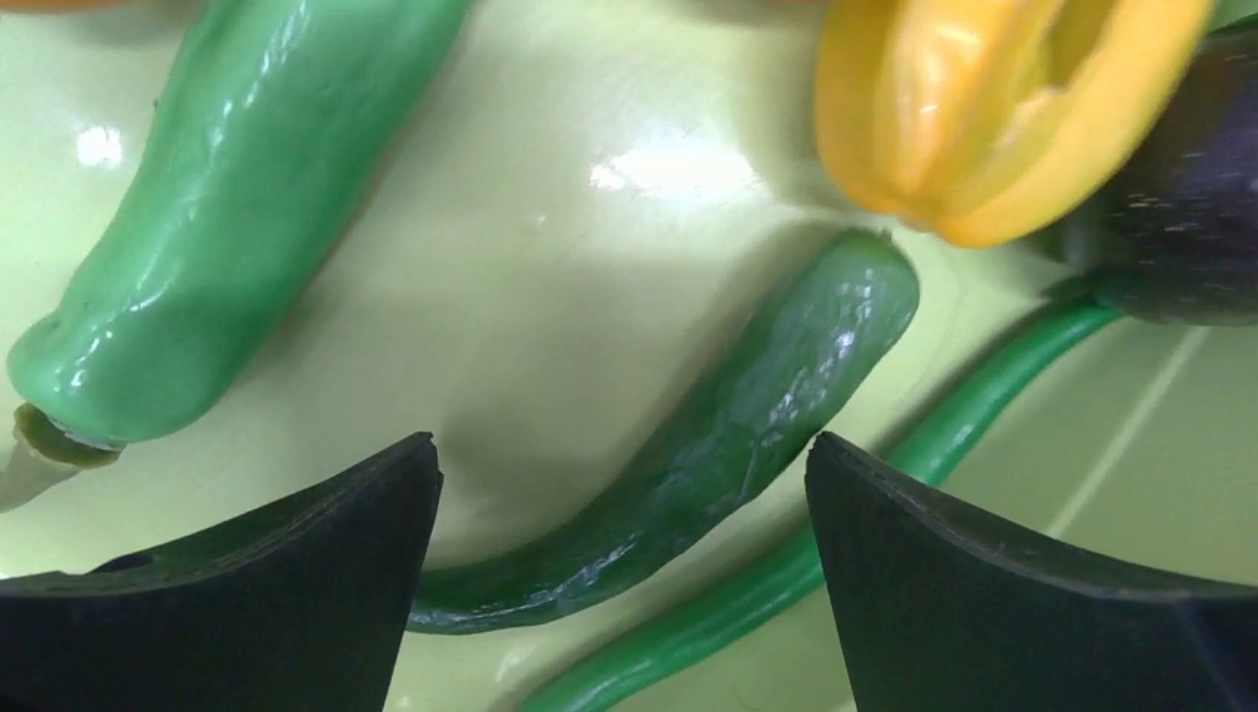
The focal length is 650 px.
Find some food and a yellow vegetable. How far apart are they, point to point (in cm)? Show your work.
Food: pixel (827, 322), depth: about 13.9 cm
Yellow vegetable: pixel (993, 97), depth: about 11.3 cm
Gap in the image plane: about 4.4 cm
Depth gap = 13.9 - 11.3 = 2.6 cm
Distance = sqrt(gap in the image plane^2 + depth gap^2) = sqrt(4.4^2 + 2.6^2) = 5.1 cm
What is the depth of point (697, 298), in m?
0.162
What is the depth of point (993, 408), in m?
0.164
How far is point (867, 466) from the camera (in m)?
0.118
